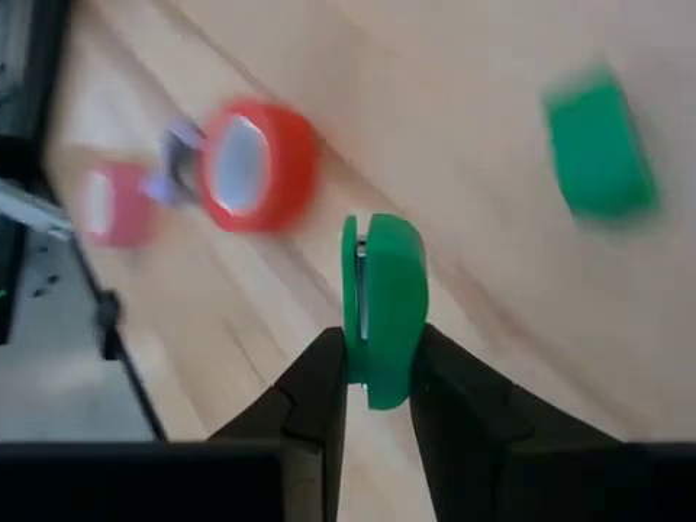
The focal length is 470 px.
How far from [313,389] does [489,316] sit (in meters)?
0.101

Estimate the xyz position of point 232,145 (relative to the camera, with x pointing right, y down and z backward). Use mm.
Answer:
(-55, -54, -220)

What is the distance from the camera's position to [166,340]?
1.026 feet

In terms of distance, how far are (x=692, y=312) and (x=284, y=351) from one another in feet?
0.535

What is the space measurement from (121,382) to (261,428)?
0.386 metres

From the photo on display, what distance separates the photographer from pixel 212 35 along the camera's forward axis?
26.8 cm

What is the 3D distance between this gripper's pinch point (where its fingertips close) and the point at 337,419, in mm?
40

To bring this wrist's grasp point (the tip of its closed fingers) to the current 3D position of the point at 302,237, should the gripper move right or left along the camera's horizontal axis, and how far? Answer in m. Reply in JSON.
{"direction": "left", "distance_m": 0.027}

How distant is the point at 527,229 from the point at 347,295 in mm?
82

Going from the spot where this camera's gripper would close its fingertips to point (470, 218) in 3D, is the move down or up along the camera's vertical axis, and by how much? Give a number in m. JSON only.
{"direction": "up", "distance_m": 0.034}

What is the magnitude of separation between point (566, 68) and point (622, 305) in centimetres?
7.0

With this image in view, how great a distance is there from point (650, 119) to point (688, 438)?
0.083 meters

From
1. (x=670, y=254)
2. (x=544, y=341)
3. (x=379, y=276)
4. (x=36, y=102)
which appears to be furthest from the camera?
(x=36, y=102)

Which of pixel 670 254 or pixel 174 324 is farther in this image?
pixel 174 324

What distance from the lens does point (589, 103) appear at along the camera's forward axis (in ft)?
0.402

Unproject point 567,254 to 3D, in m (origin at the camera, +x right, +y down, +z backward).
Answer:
(0.065, -0.002, -0.142)

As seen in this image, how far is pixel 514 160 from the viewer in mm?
152

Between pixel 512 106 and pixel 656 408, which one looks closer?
pixel 656 408

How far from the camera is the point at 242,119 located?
0.209 meters

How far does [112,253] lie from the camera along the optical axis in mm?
370

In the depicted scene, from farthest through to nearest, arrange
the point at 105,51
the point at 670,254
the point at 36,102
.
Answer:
1. the point at 36,102
2. the point at 105,51
3. the point at 670,254

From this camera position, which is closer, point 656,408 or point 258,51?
point 656,408

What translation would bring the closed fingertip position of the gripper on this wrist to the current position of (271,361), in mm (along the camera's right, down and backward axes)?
(-45, 32, -128)

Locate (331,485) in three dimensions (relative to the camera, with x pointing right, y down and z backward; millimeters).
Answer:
(-3, 33, -69)

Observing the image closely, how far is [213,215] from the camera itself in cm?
22.4

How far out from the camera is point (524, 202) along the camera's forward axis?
150 mm

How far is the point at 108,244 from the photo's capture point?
328 mm
